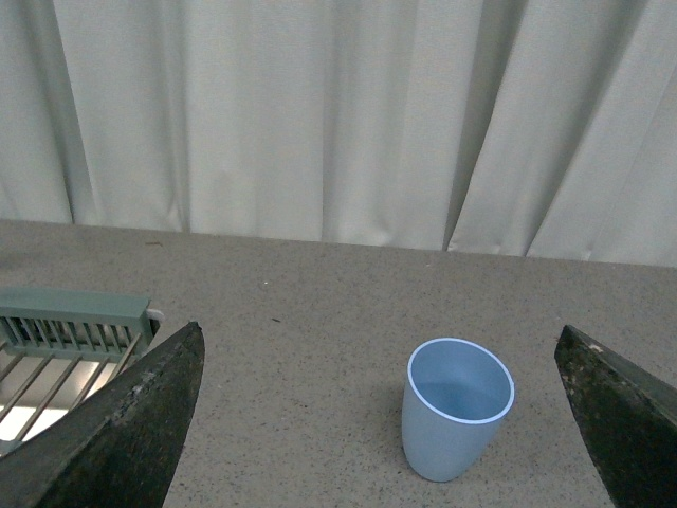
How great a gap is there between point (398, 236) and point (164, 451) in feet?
1.882

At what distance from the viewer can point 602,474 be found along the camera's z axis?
84 millimetres

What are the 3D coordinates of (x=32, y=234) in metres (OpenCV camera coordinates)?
(-0.448, -0.038, 0.613)

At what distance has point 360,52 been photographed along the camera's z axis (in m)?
0.505

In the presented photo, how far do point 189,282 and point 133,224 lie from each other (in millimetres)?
176

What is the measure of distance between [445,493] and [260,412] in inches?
6.89

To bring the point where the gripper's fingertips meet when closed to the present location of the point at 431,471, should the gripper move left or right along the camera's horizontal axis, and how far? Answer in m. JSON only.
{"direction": "right", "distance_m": 0.066}

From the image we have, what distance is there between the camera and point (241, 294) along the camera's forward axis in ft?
1.746

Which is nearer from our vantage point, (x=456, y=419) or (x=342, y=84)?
(x=456, y=419)

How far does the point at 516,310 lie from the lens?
21.46 inches

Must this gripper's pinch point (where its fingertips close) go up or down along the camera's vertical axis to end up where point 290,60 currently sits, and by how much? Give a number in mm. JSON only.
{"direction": "up", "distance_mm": 260}

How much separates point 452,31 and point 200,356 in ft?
1.632

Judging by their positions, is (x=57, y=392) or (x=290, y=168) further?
(x=290, y=168)

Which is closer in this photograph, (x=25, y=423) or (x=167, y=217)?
(x=25, y=423)

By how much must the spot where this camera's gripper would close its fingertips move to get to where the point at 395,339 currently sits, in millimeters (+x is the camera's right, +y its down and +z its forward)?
(57, 69, 384)

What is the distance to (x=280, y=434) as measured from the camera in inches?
14.74

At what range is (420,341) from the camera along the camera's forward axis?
48.5 cm

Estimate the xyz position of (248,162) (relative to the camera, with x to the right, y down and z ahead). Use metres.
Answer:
(-0.124, -0.135, 0.582)

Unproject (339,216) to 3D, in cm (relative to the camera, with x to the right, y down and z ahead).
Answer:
(0.2, -6.5, 63.0)

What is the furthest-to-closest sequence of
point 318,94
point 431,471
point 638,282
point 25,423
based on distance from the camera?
point 638,282
point 318,94
point 25,423
point 431,471

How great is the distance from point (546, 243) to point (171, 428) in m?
0.658

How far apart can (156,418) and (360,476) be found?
1.032 feet

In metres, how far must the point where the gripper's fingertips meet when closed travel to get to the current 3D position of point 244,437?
0.313

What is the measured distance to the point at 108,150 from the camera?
574 mm

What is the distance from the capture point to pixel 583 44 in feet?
1.616

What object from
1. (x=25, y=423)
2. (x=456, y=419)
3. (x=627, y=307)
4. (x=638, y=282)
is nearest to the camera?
(x=456, y=419)

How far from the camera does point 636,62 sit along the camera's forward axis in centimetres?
48.2
